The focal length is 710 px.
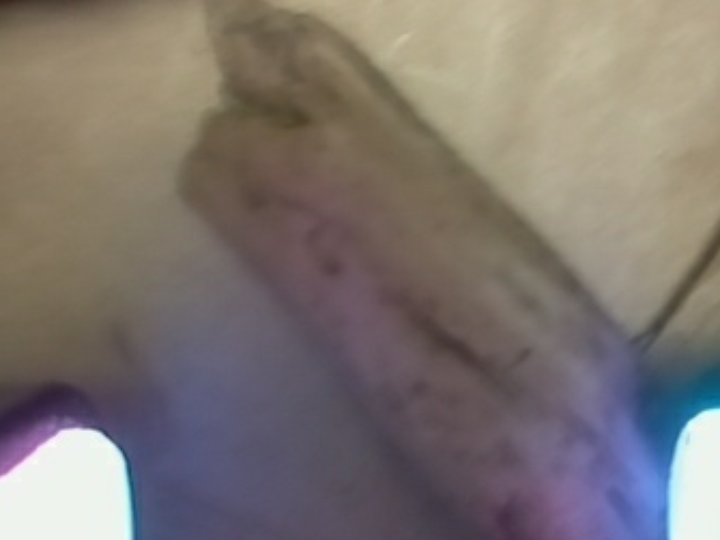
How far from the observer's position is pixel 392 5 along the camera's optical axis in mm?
70

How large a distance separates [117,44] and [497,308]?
0.046m

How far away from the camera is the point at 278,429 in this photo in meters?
0.077

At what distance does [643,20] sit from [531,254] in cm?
2.7

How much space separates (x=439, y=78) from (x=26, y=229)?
1.78 inches

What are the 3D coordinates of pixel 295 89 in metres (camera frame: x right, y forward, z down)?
(-0.006, 0.068, -0.017)

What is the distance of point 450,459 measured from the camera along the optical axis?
0.241ft

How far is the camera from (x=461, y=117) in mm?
72

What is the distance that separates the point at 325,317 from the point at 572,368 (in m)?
0.025

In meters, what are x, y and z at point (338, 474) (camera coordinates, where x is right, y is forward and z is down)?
(-0.002, 0.078, 0.022)

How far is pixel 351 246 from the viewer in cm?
6.9

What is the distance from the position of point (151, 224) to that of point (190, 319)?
11mm

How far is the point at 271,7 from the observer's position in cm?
6.9

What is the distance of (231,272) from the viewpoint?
7.4 cm

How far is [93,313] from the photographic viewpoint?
7.4 cm

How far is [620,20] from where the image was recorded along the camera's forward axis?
0.070 metres

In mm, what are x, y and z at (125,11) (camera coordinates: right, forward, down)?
(-24, 69, -26)

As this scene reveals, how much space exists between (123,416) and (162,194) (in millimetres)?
24
